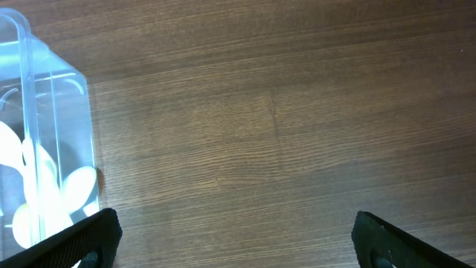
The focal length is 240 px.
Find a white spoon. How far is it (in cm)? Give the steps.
Position in the image: (78, 184)
Edge pixels: (64, 181), (89, 194)
Apparent size = sqrt((89 - 64)^2 + (194 - 181)^2) = 28 px
True size: about 3.0 cm
Depth = focal length * true size / apparent size = 240 * 3.0 / 28 = 25.7 cm
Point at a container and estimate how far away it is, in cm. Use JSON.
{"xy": [48, 182], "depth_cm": 24.2}
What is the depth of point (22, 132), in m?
0.273
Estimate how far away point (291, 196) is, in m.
0.266
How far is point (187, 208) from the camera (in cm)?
26.3
